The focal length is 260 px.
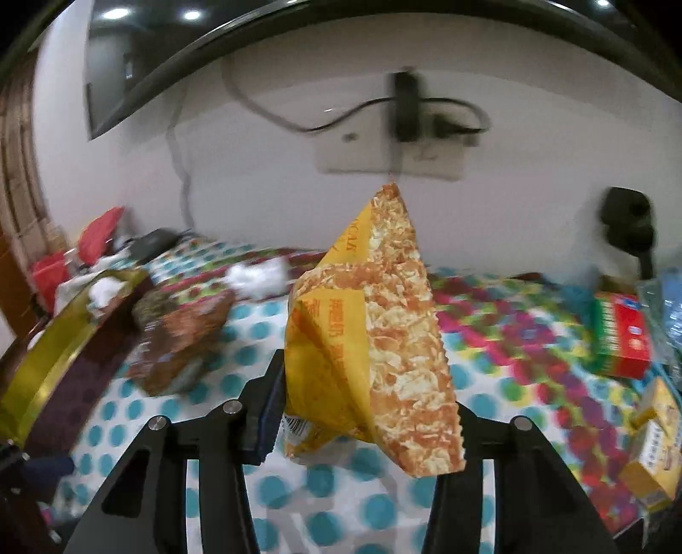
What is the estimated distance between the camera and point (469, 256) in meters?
0.302

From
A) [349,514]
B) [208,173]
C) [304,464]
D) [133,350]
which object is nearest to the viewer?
[349,514]

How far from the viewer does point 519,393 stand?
0.164 meters

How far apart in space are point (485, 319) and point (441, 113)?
0.220 m

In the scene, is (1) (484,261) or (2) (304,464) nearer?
(2) (304,464)

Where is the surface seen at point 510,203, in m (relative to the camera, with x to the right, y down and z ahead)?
(0.196, -0.099, 0.243)

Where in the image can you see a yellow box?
(657, 448)

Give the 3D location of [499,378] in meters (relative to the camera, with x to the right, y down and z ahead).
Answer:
(0.132, 0.073, 0.179)

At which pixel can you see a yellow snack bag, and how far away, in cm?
[375,341], 7.3 cm

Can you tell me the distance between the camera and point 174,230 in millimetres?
484

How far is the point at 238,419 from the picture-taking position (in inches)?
2.78

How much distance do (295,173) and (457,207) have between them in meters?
0.210

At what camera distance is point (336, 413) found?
0.292 ft

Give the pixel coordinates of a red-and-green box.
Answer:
[622,341]

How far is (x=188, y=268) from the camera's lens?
1.218 feet

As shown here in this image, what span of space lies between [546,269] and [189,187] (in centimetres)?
58.7

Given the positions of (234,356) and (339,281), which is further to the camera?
(234,356)

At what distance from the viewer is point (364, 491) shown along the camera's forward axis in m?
0.126

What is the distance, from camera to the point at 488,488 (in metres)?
0.111

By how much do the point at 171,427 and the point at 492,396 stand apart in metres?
0.206
